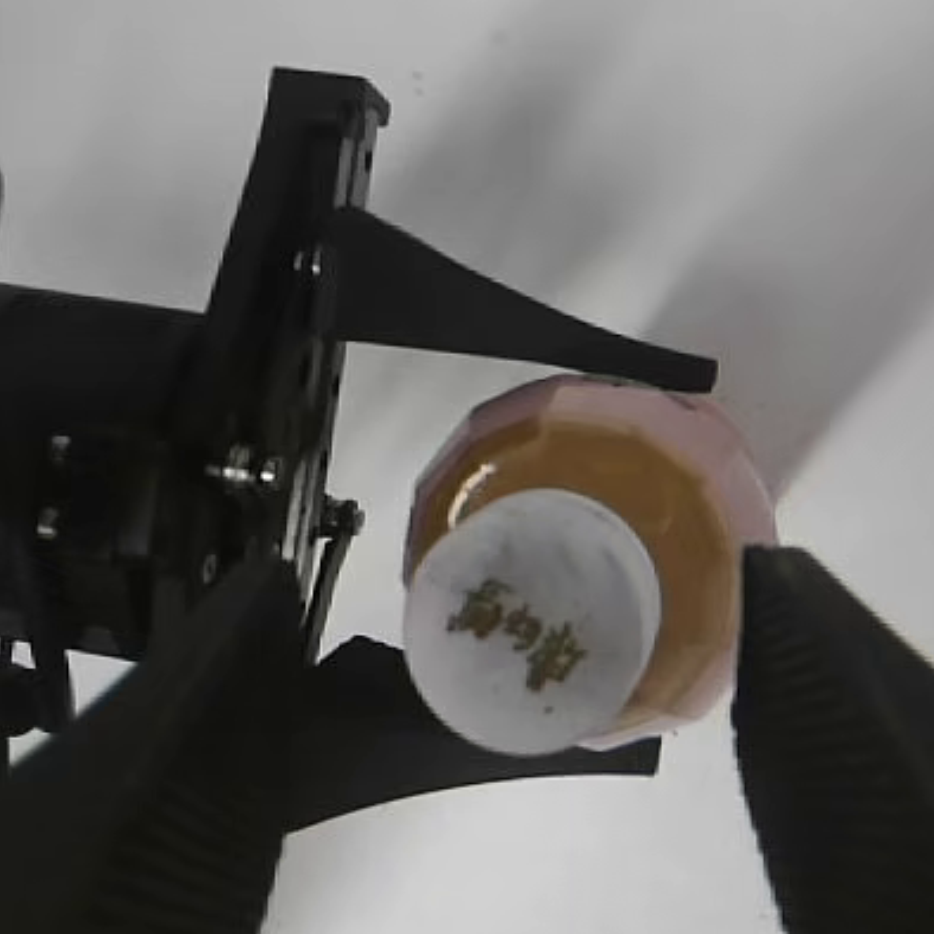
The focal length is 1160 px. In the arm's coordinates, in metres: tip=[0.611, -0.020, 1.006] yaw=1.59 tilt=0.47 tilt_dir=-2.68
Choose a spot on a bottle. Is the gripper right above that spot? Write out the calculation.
Bottle: at (586, 513)
Spot straight below the gripper: (546, 612)
Error right in the picture ≈ 0.004 m
Error up in the picture ≈ 0.011 m
Picture right, in the arm's axes = (cos(yaw), sin(yaw)) = (cos(1.59), sin(1.59)) = (-0.019, 1.000)
Picture up, in the arm's axes = (-sin(yaw), cos(yaw)) = (-1.000, -0.019)
Move = error right · picture right + error up · picture up = 0.004 · (-0.019, 1.000) + 0.011 · (-1.000, -0.019) = (-0.011, 0.004) m
New position = tip + move = (0.611, -0.020) + (-0.011, 0.004) = (0.600, -0.016) m
Length of the move = √((-0.011)² + 0.004²) = 0.012 m
Lined up (within 0.02 m)? 0.012 < 0.02, so yes
